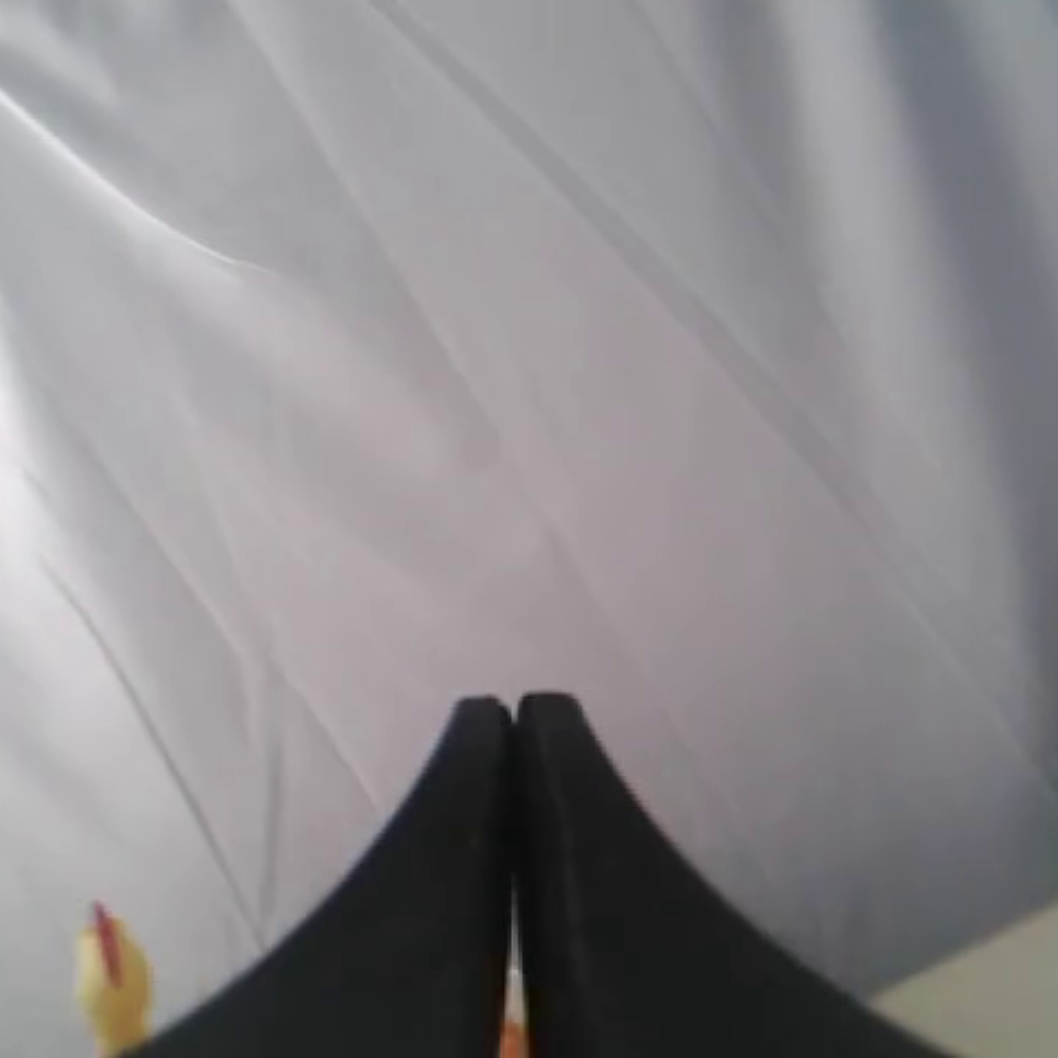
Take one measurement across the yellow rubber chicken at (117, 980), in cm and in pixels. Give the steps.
True size ≈ 3.8 cm
Opposite edges: (78, 980), (150, 980)
Size in pixels = 150 - 78 = 72 px
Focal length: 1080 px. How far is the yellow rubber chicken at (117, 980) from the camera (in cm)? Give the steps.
Distance = focal length * true size / size in pixels = 1080 * 3.8 / 72 = 57.0 cm
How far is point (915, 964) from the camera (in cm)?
87.0
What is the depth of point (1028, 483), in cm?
82.6
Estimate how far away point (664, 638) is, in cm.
86.2
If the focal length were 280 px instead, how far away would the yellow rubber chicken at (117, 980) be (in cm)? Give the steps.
Distance = focal length * true size / size in pixels = 280 * 3.8 / 72 = 14.8 cm
